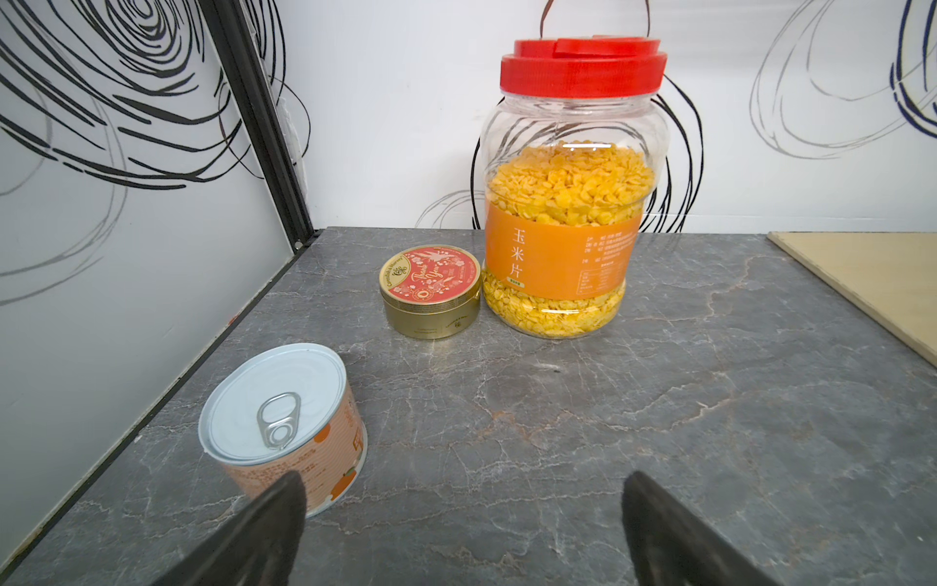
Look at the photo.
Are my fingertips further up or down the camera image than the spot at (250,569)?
The fingertips are further up in the camera image.
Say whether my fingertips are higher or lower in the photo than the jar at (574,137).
In the photo, the fingertips appear lower than the jar at (574,137).
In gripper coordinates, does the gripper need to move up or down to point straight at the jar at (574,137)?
Move the gripper up.
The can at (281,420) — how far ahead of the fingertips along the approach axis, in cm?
Around 6.5cm forward.
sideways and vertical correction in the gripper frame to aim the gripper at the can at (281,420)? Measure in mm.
It's 98mm to the left and 45mm down.
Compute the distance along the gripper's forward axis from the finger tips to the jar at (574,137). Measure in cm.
Roughly 16.9cm ahead of the tips.
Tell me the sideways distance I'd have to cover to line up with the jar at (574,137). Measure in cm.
Best guess: 7.0cm to the right.
